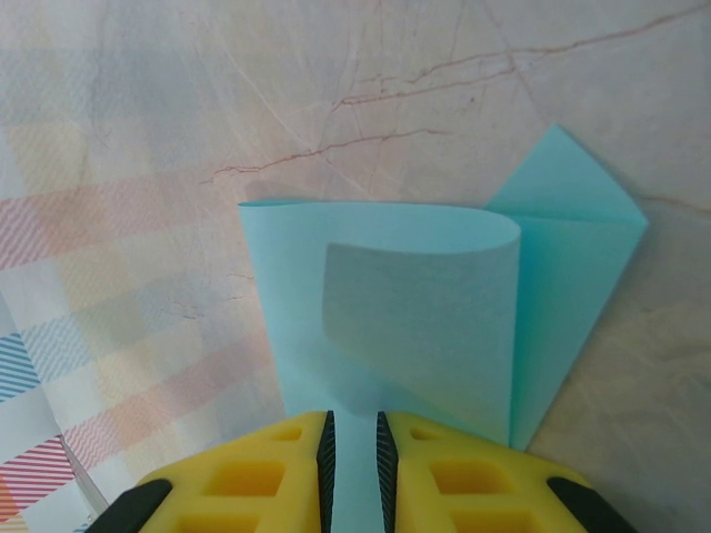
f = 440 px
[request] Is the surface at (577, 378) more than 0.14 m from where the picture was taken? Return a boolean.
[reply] false
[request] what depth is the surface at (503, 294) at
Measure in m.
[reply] That's 0.063 m.
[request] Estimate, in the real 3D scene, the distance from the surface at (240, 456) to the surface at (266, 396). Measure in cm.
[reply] About 6.0 cm apart.
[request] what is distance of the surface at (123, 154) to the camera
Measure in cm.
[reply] Its depth is about 14.1 cm.
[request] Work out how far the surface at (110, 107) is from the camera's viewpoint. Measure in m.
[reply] Somewhere near 0.136 m.
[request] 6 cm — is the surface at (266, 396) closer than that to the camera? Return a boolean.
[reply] false
